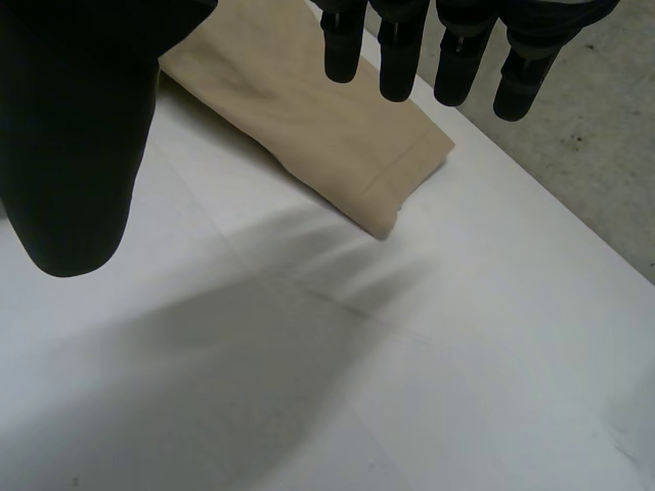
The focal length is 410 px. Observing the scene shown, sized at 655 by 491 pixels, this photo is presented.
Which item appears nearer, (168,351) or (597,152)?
(168,351)

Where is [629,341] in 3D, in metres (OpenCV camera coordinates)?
(0.287, 0.093, 0.374)

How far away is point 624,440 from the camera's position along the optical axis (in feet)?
0.878

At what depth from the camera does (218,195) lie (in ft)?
0.792

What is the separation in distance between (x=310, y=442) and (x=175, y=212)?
133 millimetres

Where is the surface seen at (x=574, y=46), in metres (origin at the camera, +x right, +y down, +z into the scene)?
(0.345, -0.269, 0.549)

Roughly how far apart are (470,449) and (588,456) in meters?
0.097

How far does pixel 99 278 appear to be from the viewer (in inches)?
6.77

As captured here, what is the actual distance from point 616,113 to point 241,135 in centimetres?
51.8

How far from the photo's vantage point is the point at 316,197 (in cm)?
29.0

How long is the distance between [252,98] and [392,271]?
173 millimetres

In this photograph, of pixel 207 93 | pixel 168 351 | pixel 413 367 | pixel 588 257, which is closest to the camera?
pixel 168 351

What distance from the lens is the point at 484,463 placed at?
19.9 cm

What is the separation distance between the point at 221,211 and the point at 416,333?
0.446 ft

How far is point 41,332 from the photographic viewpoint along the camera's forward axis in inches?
5.79

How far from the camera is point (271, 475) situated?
150 mm

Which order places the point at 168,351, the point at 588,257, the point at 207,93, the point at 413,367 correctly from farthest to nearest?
the point at 588,257 > the point at 207,93 > the point at 413,367 > the point at 168,351

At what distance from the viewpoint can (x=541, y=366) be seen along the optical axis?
0.279m

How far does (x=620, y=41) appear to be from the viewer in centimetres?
51.2

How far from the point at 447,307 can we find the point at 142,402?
198mm

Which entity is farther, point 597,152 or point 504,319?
point 597,152

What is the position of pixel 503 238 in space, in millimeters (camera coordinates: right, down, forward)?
(175, -3, 393)

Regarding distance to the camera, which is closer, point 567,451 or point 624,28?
point 567,451
